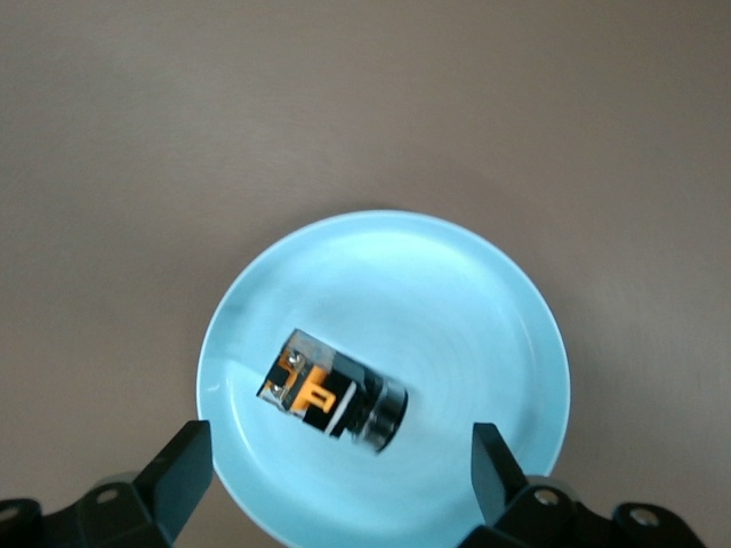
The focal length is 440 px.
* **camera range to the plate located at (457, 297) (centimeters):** 22.8
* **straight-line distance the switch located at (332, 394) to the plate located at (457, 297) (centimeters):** 8.0
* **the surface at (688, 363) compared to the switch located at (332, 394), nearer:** switch located at (332, 394)
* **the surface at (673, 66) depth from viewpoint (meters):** 0.220
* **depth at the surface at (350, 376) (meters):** 0.206
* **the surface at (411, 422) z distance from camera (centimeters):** 23.7
